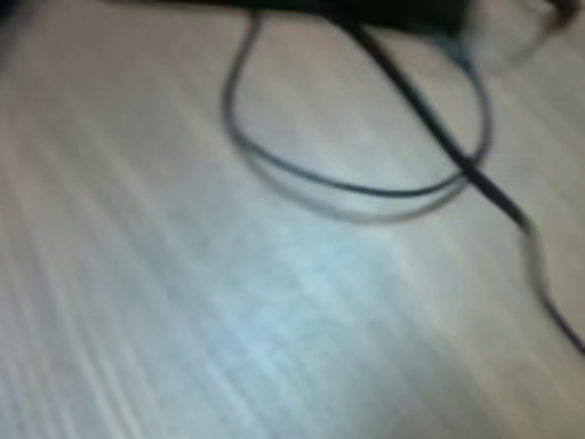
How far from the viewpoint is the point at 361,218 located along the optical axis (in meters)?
0.43

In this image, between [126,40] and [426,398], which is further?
[126,40]

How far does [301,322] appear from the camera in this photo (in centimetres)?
40.6

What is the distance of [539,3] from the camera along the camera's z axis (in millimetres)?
494

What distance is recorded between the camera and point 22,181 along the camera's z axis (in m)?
0.46

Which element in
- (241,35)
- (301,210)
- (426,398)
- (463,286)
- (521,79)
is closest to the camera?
(426,398)

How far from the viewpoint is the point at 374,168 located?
1.461ft

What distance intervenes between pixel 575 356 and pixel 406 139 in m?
0.15

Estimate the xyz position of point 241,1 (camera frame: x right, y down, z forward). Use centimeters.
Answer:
(-0.8, -3.8, 16.0)

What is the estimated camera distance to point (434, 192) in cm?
43.1

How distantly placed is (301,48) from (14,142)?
0.506 feet

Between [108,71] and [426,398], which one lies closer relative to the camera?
[426,398]

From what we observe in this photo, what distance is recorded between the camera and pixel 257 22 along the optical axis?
1.653ft

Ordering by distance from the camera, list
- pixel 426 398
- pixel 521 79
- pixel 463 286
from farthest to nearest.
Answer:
1. pixel 521 79
2. pixel 463 286
3. pixel 426 398

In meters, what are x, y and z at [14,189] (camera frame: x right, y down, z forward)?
(-0.132, -0.013, 0.462)

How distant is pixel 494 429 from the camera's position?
36.6cm

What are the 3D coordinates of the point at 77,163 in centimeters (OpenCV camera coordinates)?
(-10.3, -2.6, 46.6)

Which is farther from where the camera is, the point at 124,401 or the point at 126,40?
the point at 126,40

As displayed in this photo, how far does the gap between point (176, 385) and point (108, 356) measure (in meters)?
0.03

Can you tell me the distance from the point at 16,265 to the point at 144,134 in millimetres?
91

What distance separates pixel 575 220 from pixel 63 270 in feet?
0.82

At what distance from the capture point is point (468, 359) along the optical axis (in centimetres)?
38.5

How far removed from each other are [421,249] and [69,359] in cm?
16.9
